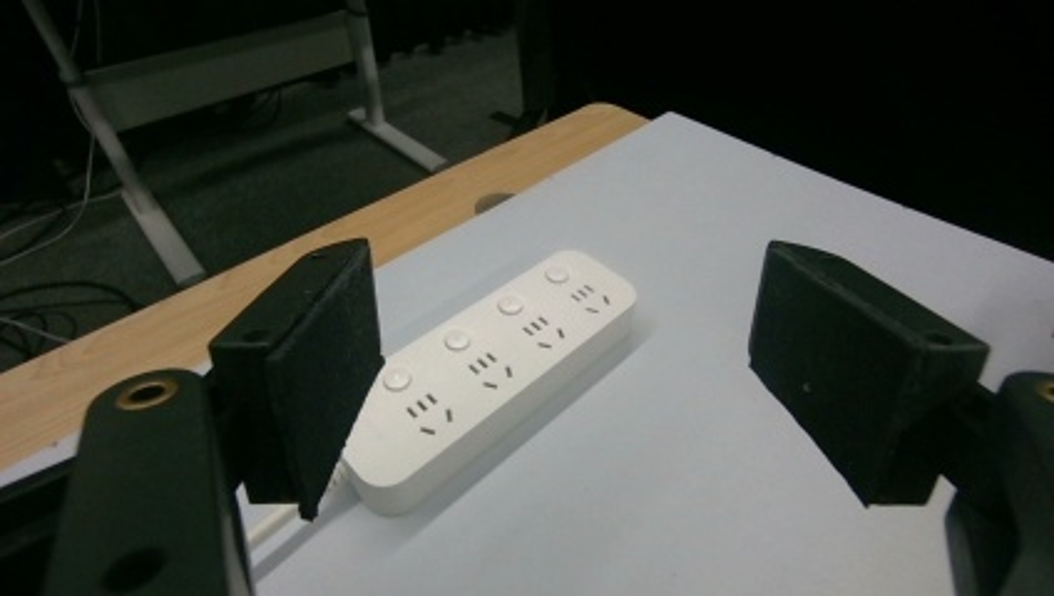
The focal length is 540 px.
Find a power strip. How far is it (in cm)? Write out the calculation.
Position in the image: (498, 373)
Edges: (442, 324), (520, 420)
Span in the image = sqrt((520 - 442)^2 + (420 - 324)^2) = 124 px
Actual span: about 7.3 cm
Depth = focal length * actual span / span in the image = 540 * 7.3 / 124 = 31.8 cm
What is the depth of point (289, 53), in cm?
172.7
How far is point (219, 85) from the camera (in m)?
1.622
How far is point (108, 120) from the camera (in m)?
1.409
